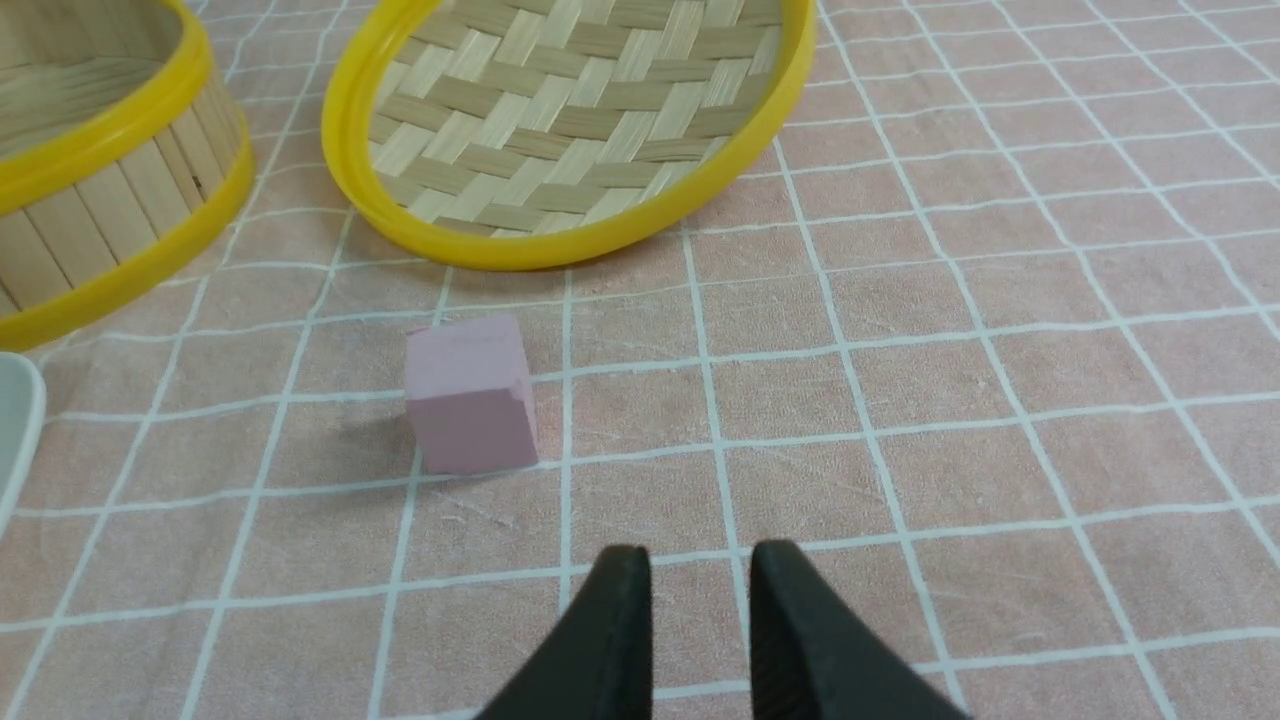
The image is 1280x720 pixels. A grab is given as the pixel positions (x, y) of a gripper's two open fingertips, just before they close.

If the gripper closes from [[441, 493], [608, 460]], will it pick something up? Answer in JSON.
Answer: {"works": false, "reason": "slips"}

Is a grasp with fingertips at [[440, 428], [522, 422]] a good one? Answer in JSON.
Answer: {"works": false, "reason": "too_narrow"}

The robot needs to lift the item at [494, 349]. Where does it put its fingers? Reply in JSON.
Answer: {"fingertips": [[390, 431], [568, 401]]}

